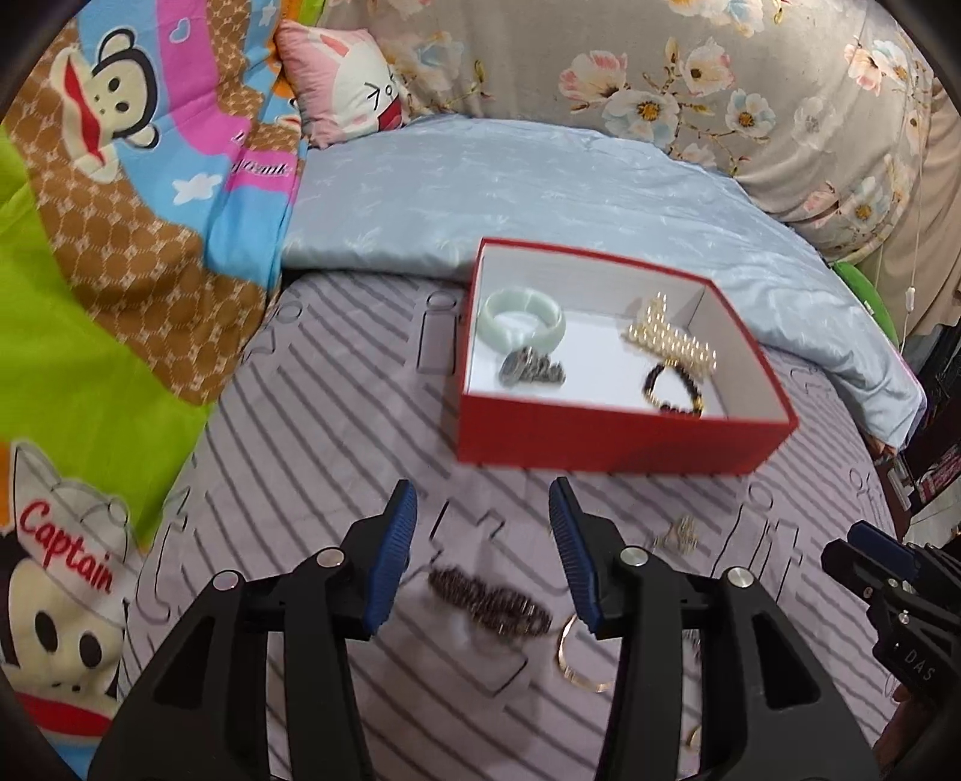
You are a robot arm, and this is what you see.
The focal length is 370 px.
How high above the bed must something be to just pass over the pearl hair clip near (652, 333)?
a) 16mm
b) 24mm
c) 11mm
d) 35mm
d) 35mm
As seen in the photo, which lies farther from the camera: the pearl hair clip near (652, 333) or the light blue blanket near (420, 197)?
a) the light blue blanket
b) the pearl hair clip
a) the light blue blanket
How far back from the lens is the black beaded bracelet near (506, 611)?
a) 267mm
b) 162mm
b) 162mm
